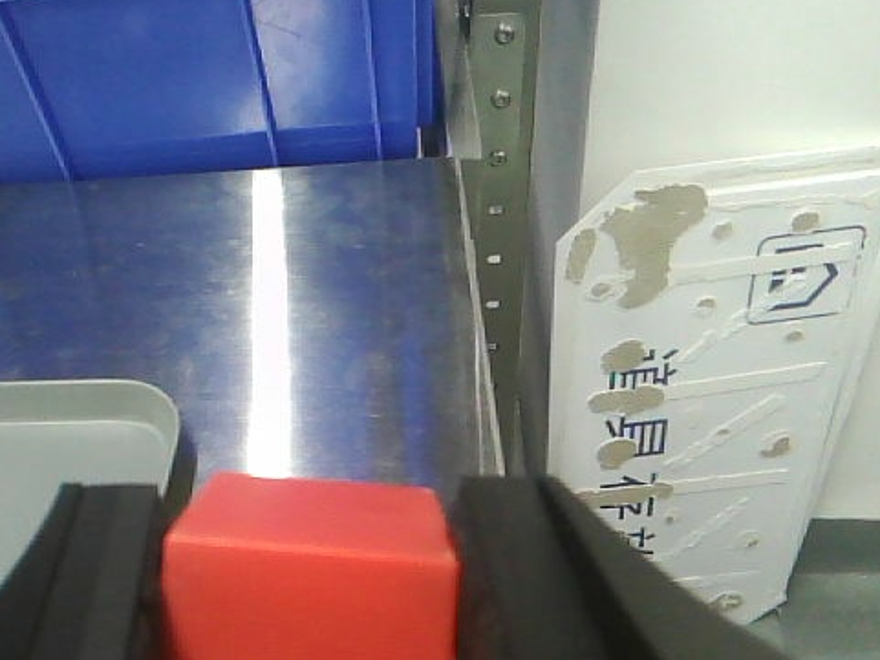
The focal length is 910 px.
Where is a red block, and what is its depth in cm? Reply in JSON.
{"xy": [310, 591], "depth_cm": 10.1}
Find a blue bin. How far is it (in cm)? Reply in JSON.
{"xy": [244, 26], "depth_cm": 48.9}
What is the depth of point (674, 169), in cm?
76.7
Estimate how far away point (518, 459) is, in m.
1.10
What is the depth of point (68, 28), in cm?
49.4
